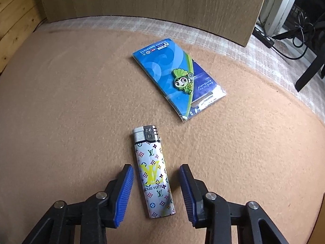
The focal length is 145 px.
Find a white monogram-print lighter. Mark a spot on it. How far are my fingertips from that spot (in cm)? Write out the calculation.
Where the fingertips would meet: pixel (156, 170), depth ≈ 12.9 cm
White monogram-print lighter: pixel (154, 175), depth ≈ 11.7 cm
Ahead = object depth - fingertip depth = 11.7 - 12.9 = -1.2 cm
Right of the fingertips ≈ -0.2 cm
Down from the fingertips ≈ 0.0 cm
Total distance = sqrt(ahead^2 + right^2 + down^2) = sqrt((-1.2)^2 + (-0.2)^2 + 0.0^2) = 1.2 cm
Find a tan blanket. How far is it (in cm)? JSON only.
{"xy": [61, 109], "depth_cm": 15.7}
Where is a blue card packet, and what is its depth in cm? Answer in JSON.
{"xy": [176, 78], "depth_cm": 14.5}
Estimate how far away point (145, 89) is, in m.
0.154
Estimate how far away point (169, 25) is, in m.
0.193
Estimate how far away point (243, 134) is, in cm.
13.1
